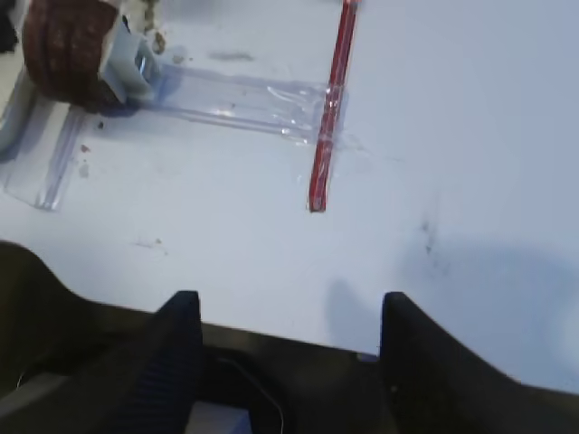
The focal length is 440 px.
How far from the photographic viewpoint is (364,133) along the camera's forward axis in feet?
0.946

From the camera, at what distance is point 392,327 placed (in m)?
0.099

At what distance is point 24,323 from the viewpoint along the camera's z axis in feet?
0.848

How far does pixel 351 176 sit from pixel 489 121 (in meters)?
0.098

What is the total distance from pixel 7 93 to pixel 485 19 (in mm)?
330

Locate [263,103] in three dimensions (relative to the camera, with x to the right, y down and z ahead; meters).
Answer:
(-0.019, -0.067, 0.296)

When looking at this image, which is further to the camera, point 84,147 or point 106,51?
point 84,147

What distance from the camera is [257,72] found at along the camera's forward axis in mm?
303

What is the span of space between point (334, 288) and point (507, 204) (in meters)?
0.119

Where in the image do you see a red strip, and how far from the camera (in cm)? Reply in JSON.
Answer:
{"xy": [330, 108], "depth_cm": 29.4}

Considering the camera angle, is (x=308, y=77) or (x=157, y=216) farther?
(x=308, y=77)

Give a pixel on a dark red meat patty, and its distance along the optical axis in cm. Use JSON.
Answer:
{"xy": [68, 46], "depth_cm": 24.4}

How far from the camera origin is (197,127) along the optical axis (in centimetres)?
29.2

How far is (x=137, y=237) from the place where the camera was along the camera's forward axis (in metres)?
0.271

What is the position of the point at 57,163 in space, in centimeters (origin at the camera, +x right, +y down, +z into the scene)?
(-15.0, -2.6, 28.6)

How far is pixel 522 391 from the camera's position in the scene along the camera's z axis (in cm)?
7.3

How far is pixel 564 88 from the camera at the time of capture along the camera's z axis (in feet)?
0.965

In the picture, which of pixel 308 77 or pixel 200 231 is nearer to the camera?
pixel 200 231

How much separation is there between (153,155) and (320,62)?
5.06 inches
